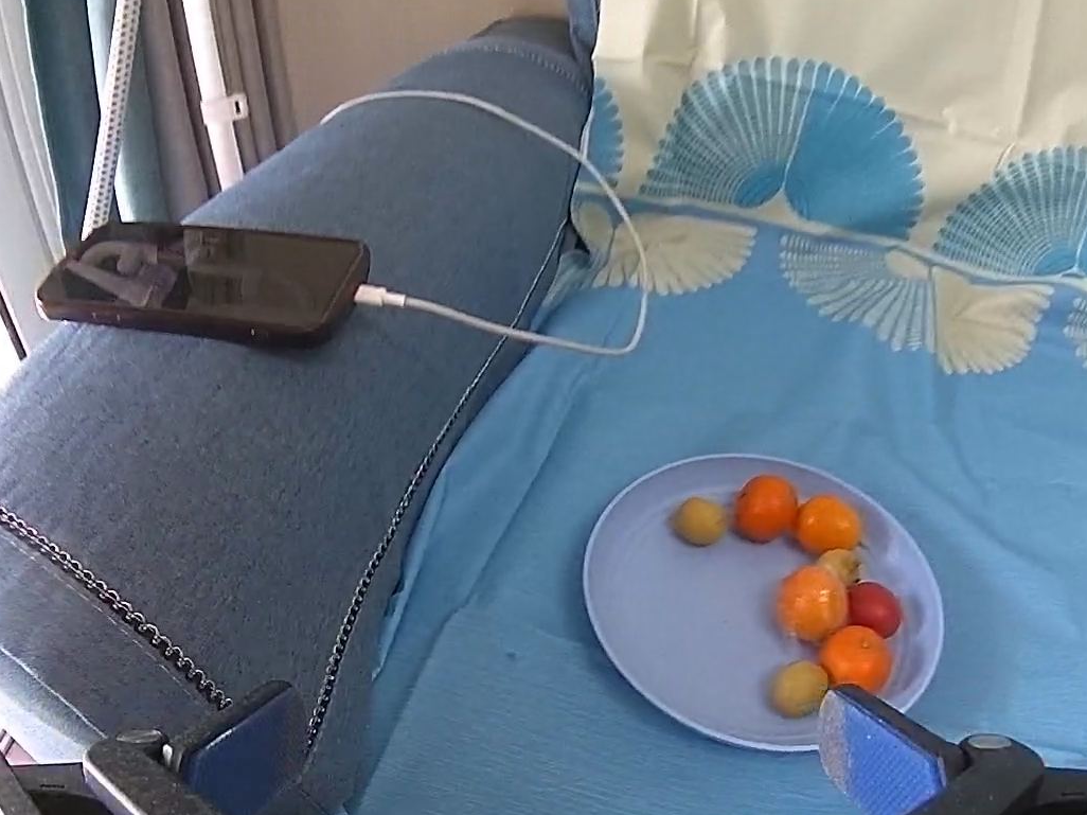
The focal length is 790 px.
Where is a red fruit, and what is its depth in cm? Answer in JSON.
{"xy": [875, 606], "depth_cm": 38.2}
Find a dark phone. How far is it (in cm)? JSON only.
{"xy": [205, 281], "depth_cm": 31.8}
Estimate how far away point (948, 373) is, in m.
0.552
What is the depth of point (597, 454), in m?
0.485
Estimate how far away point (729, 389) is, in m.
0.531
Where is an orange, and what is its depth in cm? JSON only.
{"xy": [763, 515], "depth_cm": 42.3}
